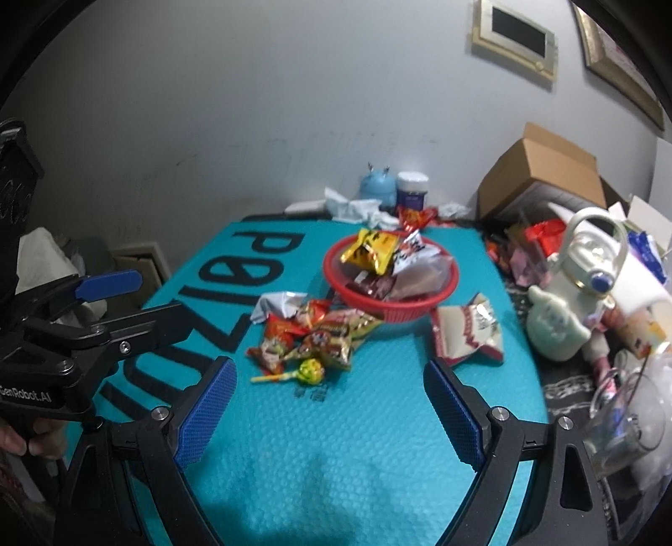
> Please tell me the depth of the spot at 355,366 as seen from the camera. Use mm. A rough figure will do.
approx. 278 mm
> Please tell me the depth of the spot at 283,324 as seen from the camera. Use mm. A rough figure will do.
approx. 288 mm
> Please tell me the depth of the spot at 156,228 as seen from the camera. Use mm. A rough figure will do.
approx. 771 mm
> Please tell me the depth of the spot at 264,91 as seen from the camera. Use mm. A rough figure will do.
approx. 473 mm
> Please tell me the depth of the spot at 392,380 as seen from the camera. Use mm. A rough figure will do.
approx. 259 mm
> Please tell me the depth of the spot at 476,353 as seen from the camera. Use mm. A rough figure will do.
approx. 266 mm
